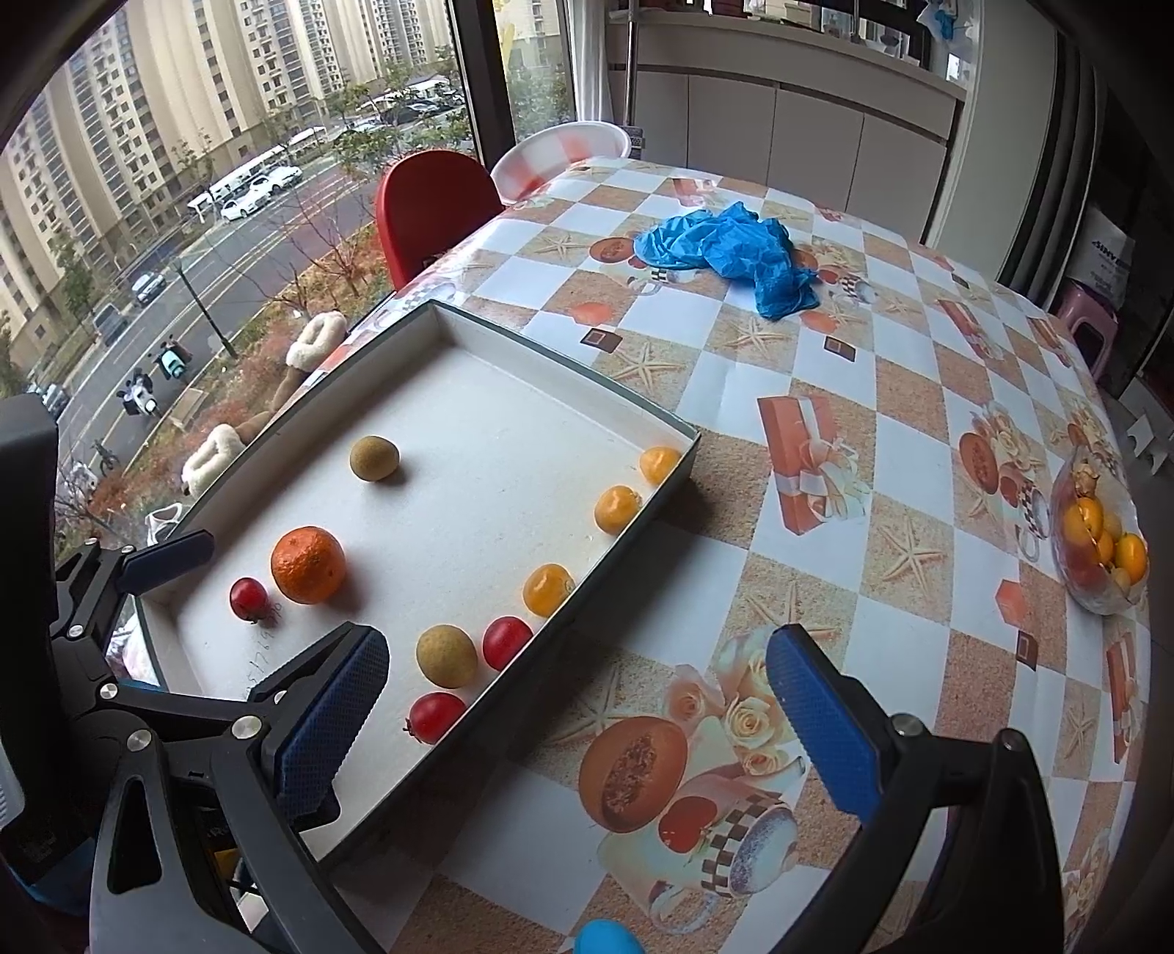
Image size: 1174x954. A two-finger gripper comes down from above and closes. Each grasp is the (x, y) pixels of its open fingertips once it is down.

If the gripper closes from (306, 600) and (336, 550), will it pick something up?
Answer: No

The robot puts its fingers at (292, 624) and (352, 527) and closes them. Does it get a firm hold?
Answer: Yes

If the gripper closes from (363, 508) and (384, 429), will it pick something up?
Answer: Yes

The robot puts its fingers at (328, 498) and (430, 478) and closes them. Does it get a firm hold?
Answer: No

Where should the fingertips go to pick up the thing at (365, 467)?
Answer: [[366, 517], [392, 422]]

